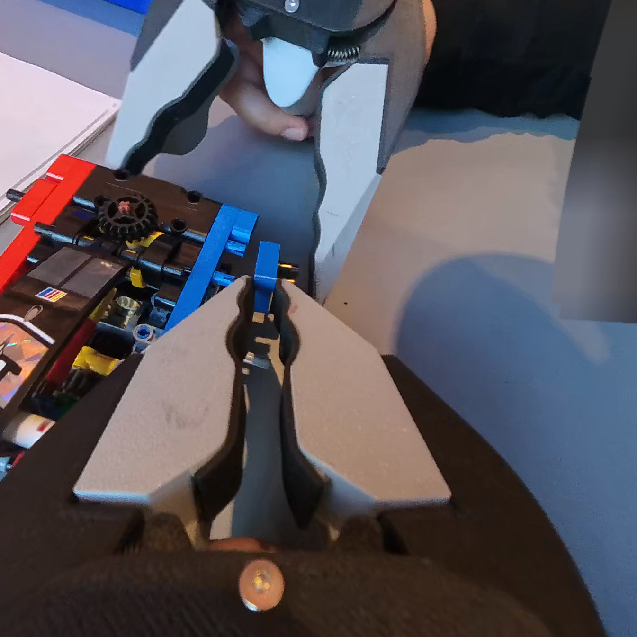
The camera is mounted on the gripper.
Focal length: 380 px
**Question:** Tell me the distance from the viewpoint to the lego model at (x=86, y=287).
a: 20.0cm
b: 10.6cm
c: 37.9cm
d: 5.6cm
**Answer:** b

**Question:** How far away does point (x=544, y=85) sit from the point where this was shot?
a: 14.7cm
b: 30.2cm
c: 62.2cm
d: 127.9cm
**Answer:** b

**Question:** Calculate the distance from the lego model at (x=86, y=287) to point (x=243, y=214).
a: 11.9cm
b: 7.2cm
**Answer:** b

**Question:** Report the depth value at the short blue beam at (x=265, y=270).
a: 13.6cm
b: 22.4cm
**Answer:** a

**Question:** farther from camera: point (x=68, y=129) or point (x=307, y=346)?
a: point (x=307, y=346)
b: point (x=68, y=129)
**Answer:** b

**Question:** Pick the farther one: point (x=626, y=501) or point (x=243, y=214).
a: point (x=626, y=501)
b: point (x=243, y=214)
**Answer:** a

